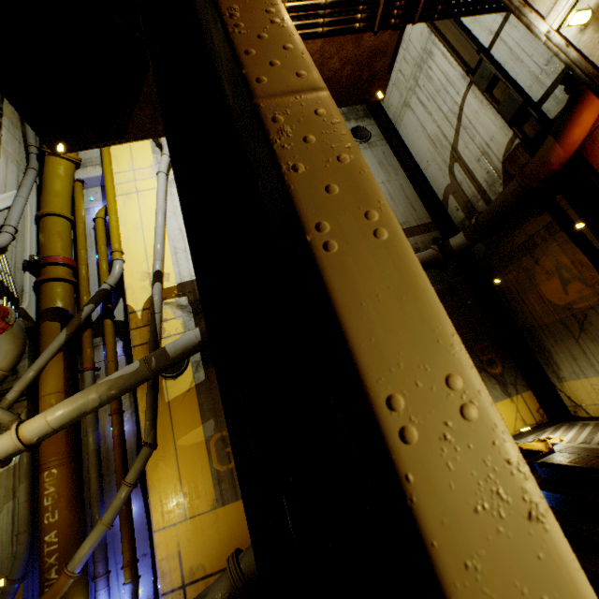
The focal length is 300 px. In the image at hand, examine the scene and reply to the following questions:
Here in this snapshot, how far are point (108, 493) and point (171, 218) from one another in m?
7.25

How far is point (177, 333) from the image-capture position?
25.5ft

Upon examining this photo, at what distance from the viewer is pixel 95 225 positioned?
8.97m

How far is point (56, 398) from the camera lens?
6801 mm

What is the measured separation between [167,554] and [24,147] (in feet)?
39.6

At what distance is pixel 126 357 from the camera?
7816 millimetres

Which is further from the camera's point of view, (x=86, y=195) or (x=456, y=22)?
(x=86, y=195)

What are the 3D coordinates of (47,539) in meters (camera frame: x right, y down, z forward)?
(-4.89, 4.66, 5.81)

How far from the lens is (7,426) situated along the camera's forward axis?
632 cm

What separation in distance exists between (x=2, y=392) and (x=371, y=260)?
9.77 metres

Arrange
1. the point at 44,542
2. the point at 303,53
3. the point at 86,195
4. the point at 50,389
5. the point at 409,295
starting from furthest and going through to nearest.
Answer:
1. the point at 86,195
2. the point at 50,389
3. the point at 44,542
4. the point at 303,53
5. the point at 409,295

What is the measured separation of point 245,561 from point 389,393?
20.8 ft

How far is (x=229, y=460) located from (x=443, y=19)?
362 inches

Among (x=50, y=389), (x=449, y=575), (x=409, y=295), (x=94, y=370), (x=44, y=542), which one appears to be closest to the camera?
(x=449, y=575)

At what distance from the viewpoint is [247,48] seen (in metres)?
1.02

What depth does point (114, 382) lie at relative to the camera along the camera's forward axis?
607cm

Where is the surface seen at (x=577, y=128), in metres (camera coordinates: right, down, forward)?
(4.59, -2.82, 4.94)

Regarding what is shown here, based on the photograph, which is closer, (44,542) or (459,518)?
(459,518)

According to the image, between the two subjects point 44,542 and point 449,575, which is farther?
point 44,542

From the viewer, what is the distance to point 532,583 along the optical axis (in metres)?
0.50

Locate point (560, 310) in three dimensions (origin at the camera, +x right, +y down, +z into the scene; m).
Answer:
(5.76, 0.24, 6.62)

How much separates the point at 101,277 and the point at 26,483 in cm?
488

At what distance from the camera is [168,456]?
6.68 meters
